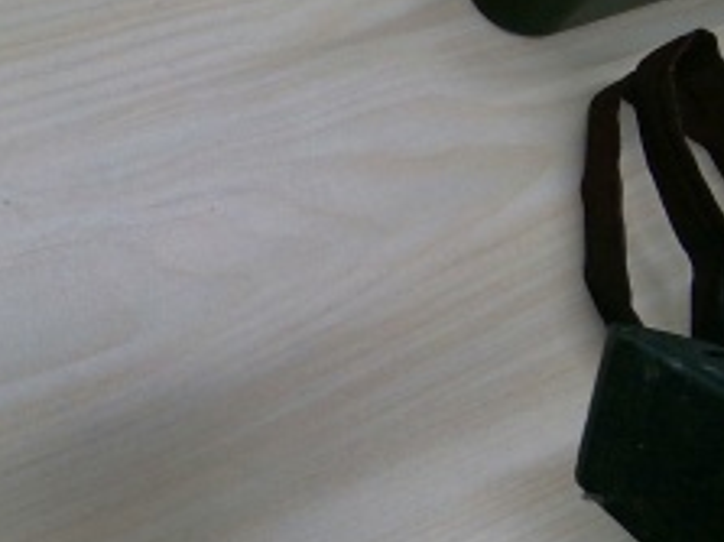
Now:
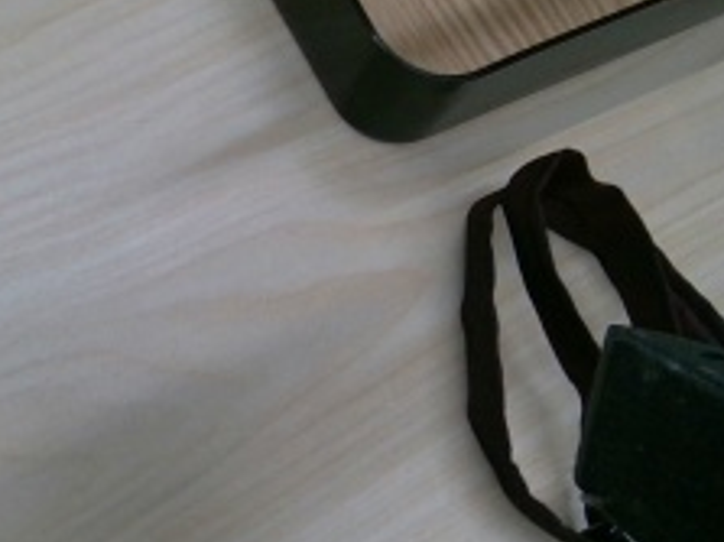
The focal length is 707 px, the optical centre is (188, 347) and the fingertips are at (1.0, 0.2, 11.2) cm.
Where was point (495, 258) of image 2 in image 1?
[621, 137]
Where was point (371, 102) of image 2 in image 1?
out of view
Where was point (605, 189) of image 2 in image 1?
out of view
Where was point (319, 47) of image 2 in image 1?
out of view
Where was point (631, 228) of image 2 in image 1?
out of view
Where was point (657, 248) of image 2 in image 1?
out of view
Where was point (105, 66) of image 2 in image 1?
out of view
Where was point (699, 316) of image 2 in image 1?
out of view
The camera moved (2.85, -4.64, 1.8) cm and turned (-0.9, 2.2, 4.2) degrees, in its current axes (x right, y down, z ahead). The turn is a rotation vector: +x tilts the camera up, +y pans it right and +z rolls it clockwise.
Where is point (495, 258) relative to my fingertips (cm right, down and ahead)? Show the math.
Same point in image 1: (621, 137)
Lens distortion: small
With the camera's turn undone = (621, 137) rotated by (0.9, -2.2, -4.2) degrees = (570, 100)
Disparity in y = 100 - 258 = -158 px
Pixels from centre = 100 - 347 = -247 px
Depth = (focal length * move down - pixels from centre * move ahead) / disparity = (707 * (-4.64) - (-247) * 1.8) / (-158) = (-3280.48 - (-444.6)) / (-158) = -2835.88 / (-158) = 17.9 cm
Right of the camera = (x - centre x) * depth / focal length = (495 - 188) * 17.9 / 707 = 7.8 cm
Down from the camera = (y - centre y) * depth / focal length = (258 - 347) * 17.9 / 707 = -2.3 cm
From the fingertips = (right, down, depth) - fingertips = (7.8, -2.3, 17.9) - (1.0, 0.2, 11.2) = (6.8, -2.5, 6.7) cm
Between the fingers? no
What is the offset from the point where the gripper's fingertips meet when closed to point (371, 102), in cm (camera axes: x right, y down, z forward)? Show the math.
Same point in image 1: out of view, so can't triangulate
Depth by eye ≈ 17.6 cm
Right of the camera = (x - centre x) * depth / focal length = (371 - 188) * 17.6 / 707 = 4.6 cm
Down from the camera = (y - centre y) * depth / focal length = (102 - 347) * 17.6 / 707 = -6.1 cm
From the fingertips = (right, down, depth) - fingertips = (4.6, -6.1, 17.6) - (1.0, 0.2, 11.2) = (3.6, -6.3, 6.4) cm
Between the fingers? no
